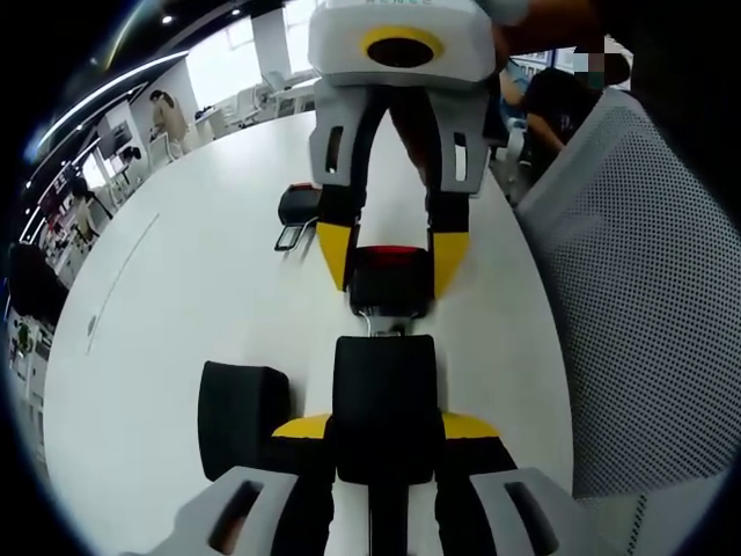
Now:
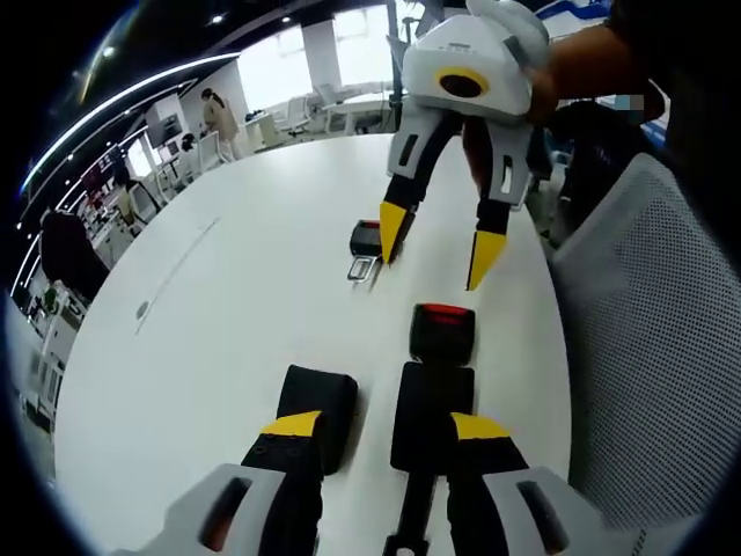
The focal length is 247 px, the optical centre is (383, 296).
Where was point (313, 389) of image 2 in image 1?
[231, 388]
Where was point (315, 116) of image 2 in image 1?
[265, 106]
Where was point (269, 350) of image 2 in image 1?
[196, 345]
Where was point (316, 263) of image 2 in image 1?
[245, 241]
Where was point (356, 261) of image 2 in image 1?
[285, 229]
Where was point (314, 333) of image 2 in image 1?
[240, 318]
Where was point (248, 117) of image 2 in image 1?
[198, 115]
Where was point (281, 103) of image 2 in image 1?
[231, 97]
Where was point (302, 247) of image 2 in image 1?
[232, 226]
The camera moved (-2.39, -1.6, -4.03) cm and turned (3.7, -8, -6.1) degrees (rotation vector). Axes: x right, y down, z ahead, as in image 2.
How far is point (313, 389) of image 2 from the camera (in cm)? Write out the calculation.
In image 1: (231, 388)
Lens distortion: too large to triangulate
Estimated depth ≈ 15.7 cm
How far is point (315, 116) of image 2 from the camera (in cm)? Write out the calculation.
In image 1: (265, 106)
Lens distortion: too large to triangulate
Estimated depth ≈ 290.9 cm
